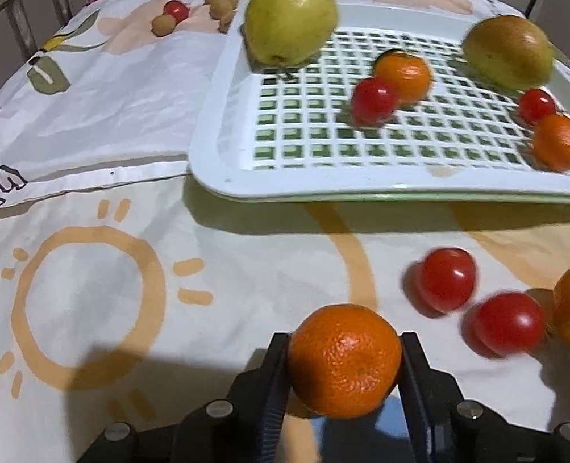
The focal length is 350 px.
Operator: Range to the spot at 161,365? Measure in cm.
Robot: approximately 13.2 centimeters
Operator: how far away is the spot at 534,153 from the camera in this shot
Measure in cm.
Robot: approximately 18.1 centimeters
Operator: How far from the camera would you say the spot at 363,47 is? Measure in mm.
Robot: approximately 268 millimeters
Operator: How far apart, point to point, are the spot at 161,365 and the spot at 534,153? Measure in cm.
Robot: approximately 24.3 centimeters
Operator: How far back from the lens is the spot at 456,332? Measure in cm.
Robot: approximately 14.1 centimeters
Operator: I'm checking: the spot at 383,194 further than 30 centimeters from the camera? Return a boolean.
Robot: false
